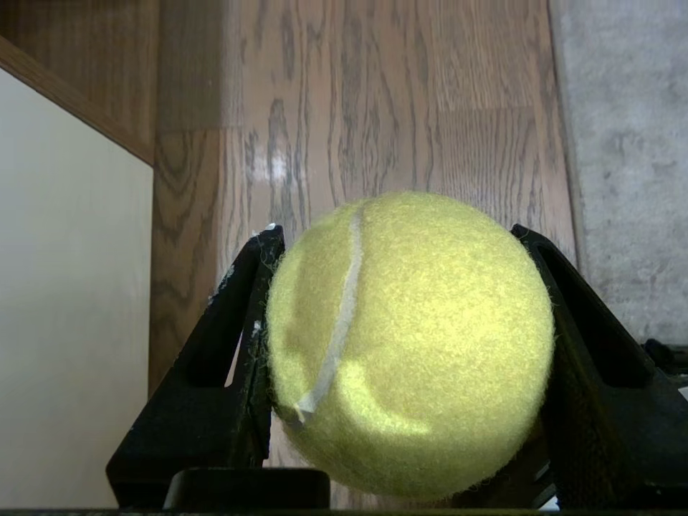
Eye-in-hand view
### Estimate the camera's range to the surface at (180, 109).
Approximately 0.627 m

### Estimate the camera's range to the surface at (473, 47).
Approximately 0.622 m

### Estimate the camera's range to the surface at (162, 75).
Approximately 0.633 m

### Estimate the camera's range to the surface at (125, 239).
Approximately 0.445 m

